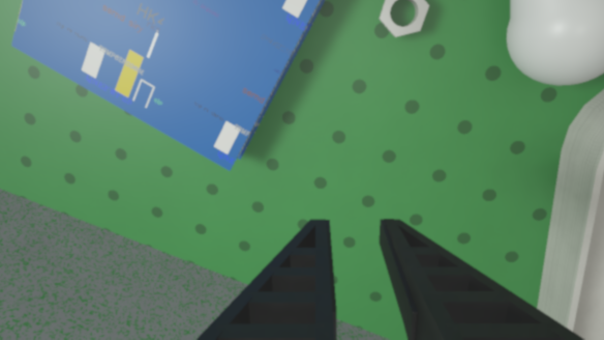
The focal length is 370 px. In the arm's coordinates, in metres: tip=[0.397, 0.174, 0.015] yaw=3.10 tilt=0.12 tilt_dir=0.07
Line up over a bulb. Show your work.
Bulb: at (569, 22)
Spot straight below the gripper: (358, 128)
Offset right in the picture ≈ 0.074 m
Offset up in the picture ≈ 0.052 m
Picture right, in the arm's axes = (cos(yaw), sin(yaw)) = (cos(3.10), sin(3.10)) = (-0.999, 0.042)
Picture up, in the arm's axes = (-sin(yaw), cos(yaw)) = (-0.042, -0.999)
Move = offset right × picture right + offset up × picture up = 0.074 × (-0.999, 0.042) + 0.052 × (-0.042, -0.999) = (-0.076, -0.049) m
New position = tip + move = (0.397, 0.174) + (-0.076, -0.049) = (0.321, 0.125) m
Distance to move = √((-0.076)² + (-0.049)²) = 0.090 m
Lined up to begin with (within 0.02 m)? 0.090 ≥ 0.02, so no
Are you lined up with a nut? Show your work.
Nut: at (418, 8)
Spot straight below the gripper: (358, 128)
Offset right in the picture ≈ 0.025 m
Offset up in the picture ≈ 0.059 m
Picture right, in the arm's axes = (cos(yaw), sin(yaw)) = (cos(3.10), sin(3.10)) = (-0.999, 0.042)
Picture up, in the arm's axes = (-sin(yaw), cos(yaw)) = (-0.042, -0.999)
Move = offset right × picture right + offset up × picture up = 0.025 × (-0.999, 0.042) + 0.059 × (-0.042, -0.999) = (-0.027, -0.058) m
New position = tip + move = (0.397, 0.174) + (-0.027, -0.058) = (0.370, 0.116) m
Distance to move = √((-0.027)² + (-0.058)²) = 0.064 m
Lined up (within 0.02 m)? 0.064 ≥ 0.02, so no
